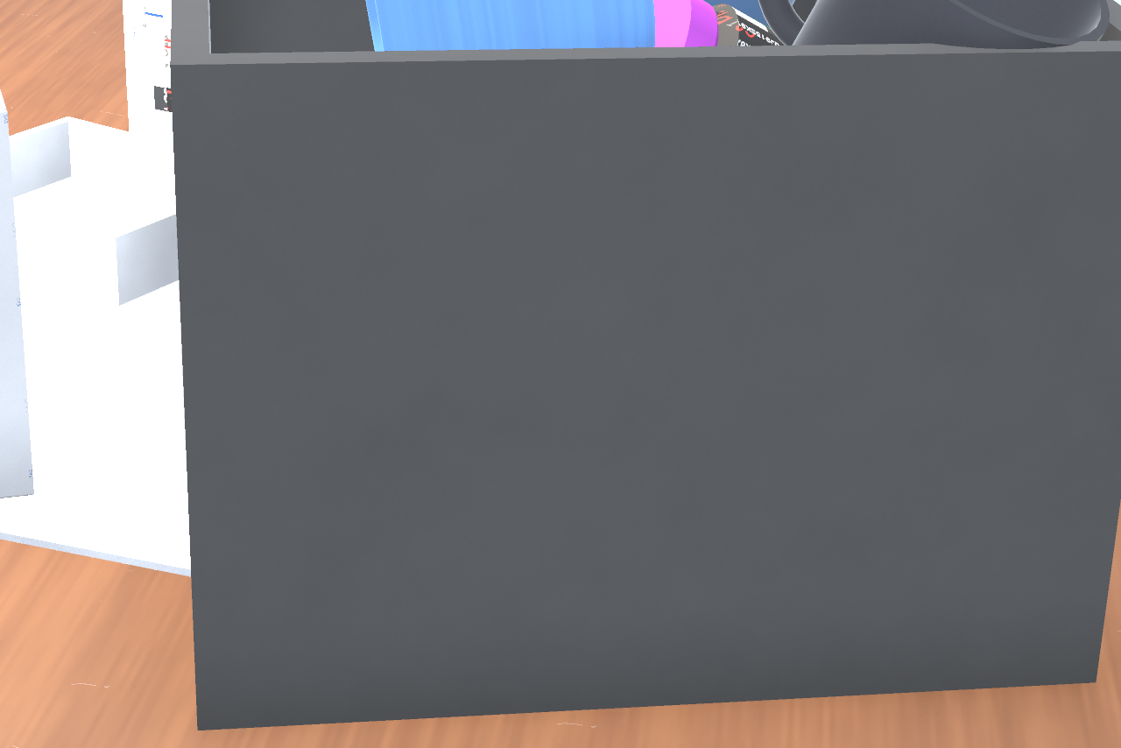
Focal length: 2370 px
Between point <938, 705> and the tray at <98, 195>, the distance is 0.590 metres.
Given point <275, 399> and the tray at <98, 195>, the farther one from the lens is the tray at <98, 195>.
The range from the camera to point <582, 575> is 0.755 metres.
Relative to the camera, point <596, 388> sits at a depth of 0.730 metres.
